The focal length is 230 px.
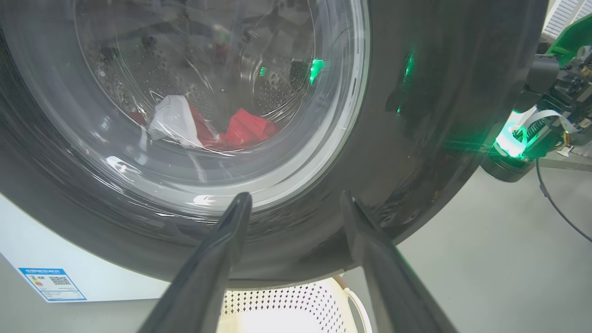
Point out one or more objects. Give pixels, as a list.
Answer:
- door glass (185, 93)

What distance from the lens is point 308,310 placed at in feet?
1.614

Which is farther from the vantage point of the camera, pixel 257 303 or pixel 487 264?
pixel 487 264

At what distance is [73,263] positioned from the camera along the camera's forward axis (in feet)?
1.153

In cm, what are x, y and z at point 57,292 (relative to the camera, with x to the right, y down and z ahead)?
(-45.1, 21.4, 39.0)

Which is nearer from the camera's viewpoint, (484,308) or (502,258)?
(484,308)

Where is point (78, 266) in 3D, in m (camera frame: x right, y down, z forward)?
(-0.369, 0.148, 0.358)

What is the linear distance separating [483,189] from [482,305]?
2.492 ft

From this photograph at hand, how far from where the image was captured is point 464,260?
28.79 inches

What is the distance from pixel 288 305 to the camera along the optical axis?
0.492 meters

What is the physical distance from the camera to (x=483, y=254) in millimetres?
769

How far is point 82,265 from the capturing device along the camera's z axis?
0.357 metres

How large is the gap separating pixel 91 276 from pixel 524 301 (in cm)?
109.4

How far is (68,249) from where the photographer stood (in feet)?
1.083

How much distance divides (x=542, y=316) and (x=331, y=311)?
26.32 inches

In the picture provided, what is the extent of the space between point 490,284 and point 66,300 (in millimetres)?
1087

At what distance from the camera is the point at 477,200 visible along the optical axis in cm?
105.7

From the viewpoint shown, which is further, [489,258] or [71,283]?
[489,258]
